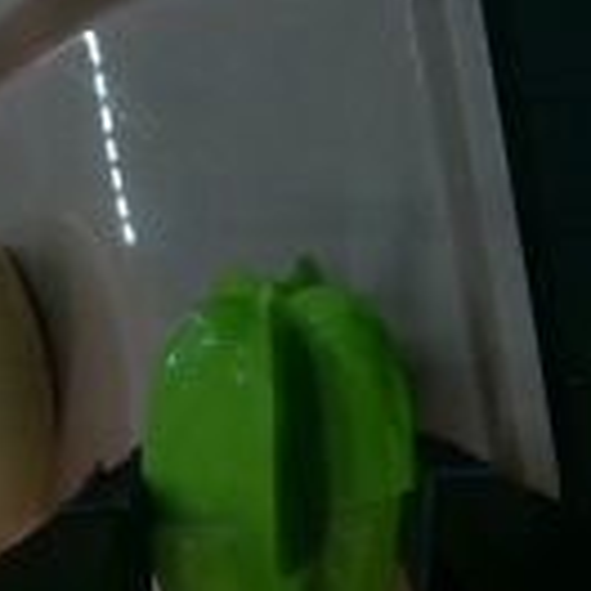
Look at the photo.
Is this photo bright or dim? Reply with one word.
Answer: Dim
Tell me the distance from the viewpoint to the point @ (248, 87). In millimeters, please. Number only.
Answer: 153
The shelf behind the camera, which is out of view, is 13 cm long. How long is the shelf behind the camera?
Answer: The shelf behind the camera is 13 cm long.
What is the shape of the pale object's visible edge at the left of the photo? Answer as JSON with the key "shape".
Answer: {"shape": "curved"}
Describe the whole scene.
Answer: A shiny green starfruit is at the bottom centre, between the dark jaws of a gripper. Behind it is a smooth greyish surface with a raised edge, which reflects a row of small bright lights. Part of a pale, rounded object shows at the left, and the area at the right is very dark.
